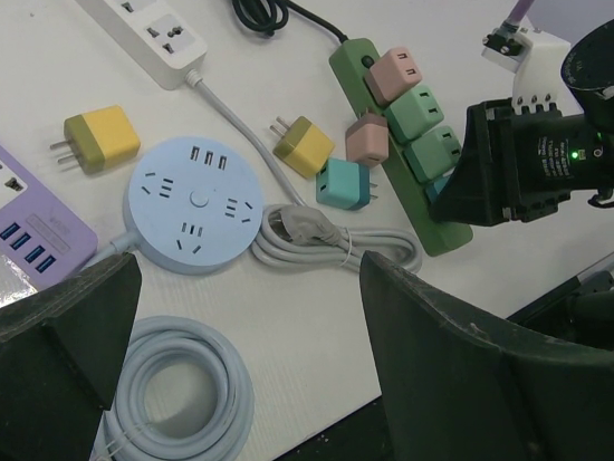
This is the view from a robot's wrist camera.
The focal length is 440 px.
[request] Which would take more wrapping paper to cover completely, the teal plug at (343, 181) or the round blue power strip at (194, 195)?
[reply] the round blue power strip
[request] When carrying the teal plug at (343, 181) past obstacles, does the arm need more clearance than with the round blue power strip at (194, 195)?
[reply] no
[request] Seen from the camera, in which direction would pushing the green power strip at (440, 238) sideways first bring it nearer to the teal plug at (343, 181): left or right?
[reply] left
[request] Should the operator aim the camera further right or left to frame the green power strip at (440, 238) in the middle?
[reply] right
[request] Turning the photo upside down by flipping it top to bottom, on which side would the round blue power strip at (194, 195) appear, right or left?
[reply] left
